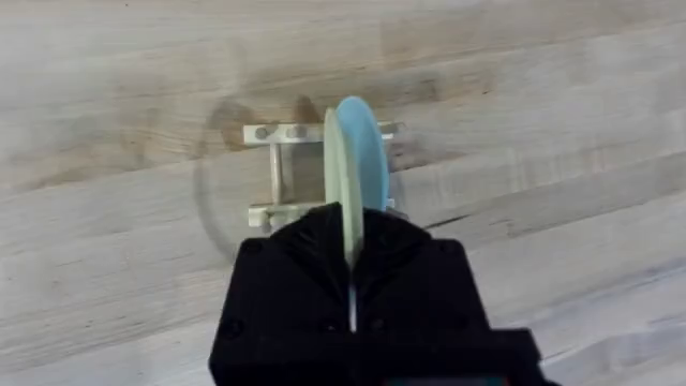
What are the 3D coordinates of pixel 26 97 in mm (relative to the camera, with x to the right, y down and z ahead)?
(-241, -68, 293)

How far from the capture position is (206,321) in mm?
336

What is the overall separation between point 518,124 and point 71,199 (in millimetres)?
397

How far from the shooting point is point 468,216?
1.254 feet

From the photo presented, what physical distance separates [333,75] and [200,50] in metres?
0.11

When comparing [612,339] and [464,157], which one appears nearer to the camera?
[464,157]

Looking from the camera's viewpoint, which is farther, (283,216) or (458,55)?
(458,55)

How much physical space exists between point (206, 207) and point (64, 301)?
0.429 feet

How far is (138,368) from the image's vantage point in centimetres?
32.8

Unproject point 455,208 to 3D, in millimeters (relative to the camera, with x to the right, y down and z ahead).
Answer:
(103, 21, 378)

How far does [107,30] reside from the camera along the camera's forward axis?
30.1 centimetres

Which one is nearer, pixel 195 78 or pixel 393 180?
pixel 195 78

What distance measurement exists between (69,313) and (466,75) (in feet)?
1.30

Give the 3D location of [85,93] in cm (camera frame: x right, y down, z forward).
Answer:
(-20.2, -7.2, 30.1)

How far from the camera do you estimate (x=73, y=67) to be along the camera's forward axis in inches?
11.72

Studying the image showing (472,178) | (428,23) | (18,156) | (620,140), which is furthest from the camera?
(620,140)

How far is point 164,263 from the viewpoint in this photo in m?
0.33

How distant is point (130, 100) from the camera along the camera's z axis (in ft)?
1.01

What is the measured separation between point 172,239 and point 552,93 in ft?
1.25

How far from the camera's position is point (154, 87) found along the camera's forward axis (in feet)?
1.02

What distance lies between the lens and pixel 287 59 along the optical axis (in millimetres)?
332

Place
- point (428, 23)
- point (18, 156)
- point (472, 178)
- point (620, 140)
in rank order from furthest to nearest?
point (620, 140)
point (472, 178)
point (428, 23)
point (18, 156)

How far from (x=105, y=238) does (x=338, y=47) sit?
0.25 meters
